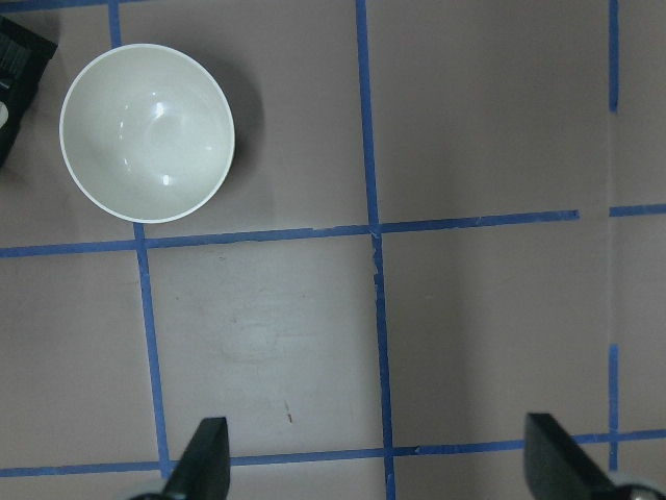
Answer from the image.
- Along the viewing direction, how far away is the point at x=429, y=94? In cm, please.
- 47.1 cm, roughly.
- How far is it from the point at x=460, y=81 over to the point at x=420, y=184? In cm, please.
- Around 10.6 cm, point to point.
- camera to the point at x=574, y=130 distance pls
In cm, please.
- 47.6 cm from the camera.
- Estimate the camera's range to the point at x=460, y=81. In cm, please.
- Looks like 47.0 cm.
